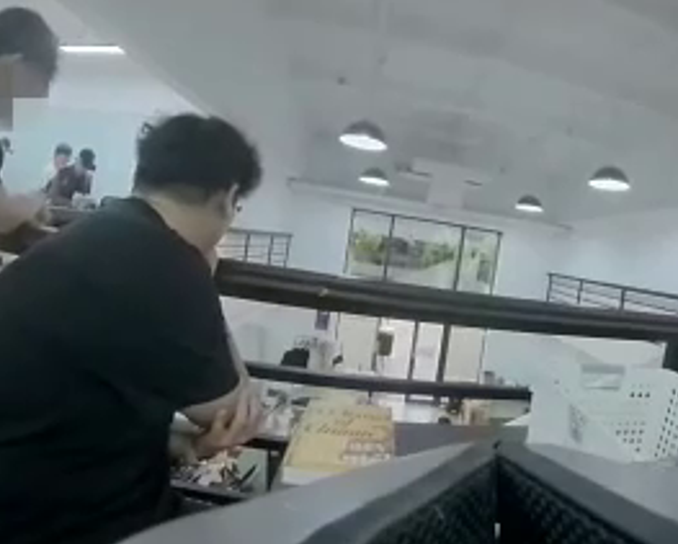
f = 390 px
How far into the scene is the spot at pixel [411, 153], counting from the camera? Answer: Roughly 238.3 in.
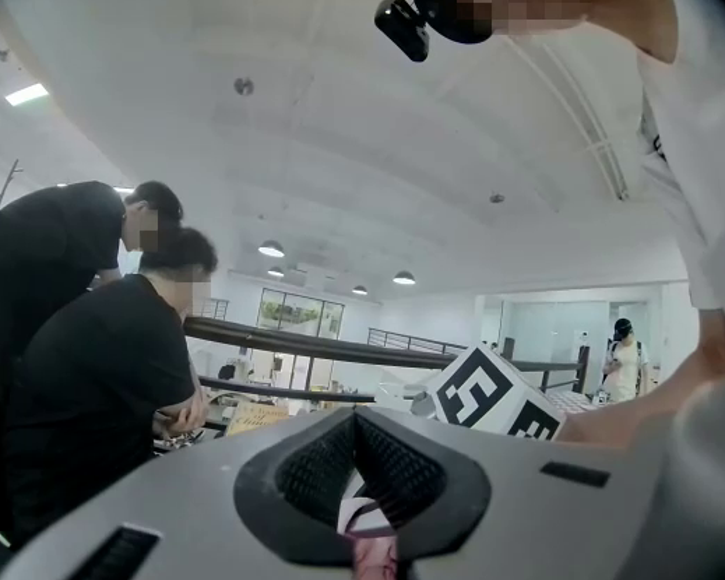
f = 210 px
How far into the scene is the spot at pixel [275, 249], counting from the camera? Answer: Roughly 143.0 in.
